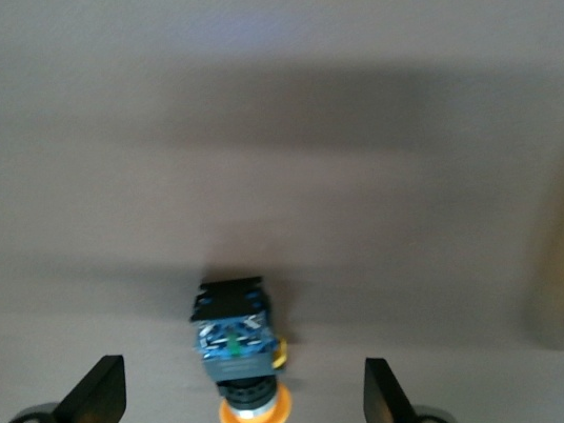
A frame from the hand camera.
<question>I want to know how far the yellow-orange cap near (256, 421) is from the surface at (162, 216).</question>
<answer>114 mm</answer>
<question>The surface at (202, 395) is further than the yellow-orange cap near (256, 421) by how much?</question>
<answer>35 mm</answer>
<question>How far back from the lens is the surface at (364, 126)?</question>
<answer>171 mm</answer>
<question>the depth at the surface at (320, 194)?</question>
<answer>184 mm</answer>
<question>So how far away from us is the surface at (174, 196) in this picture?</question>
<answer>182 mm</answer>
